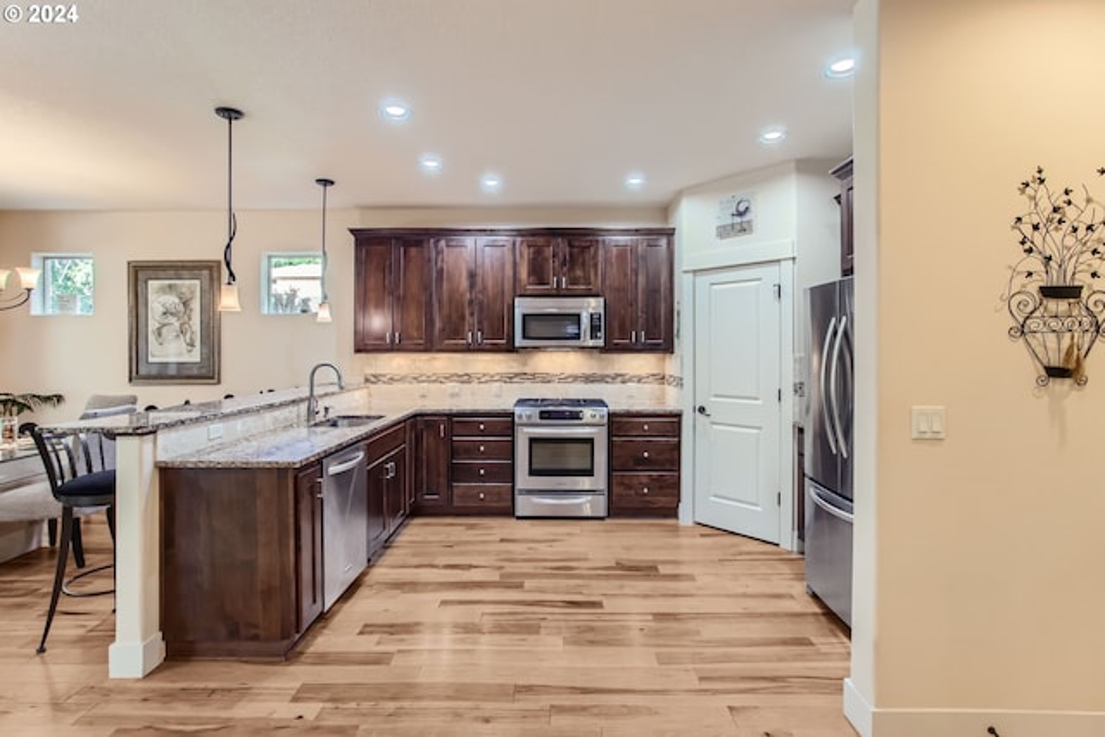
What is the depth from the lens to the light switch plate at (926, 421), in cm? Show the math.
Opposite edges: (911, 423), (945, 423)
Physical size across the line of sight ~ 12.7 cm
Size in the image = 945 - 911 = 34 px
Focal length ~ 570 px
Depth = focal length * physical size / size in the image = 570 * 12.7 / 34 = 212.9 cm
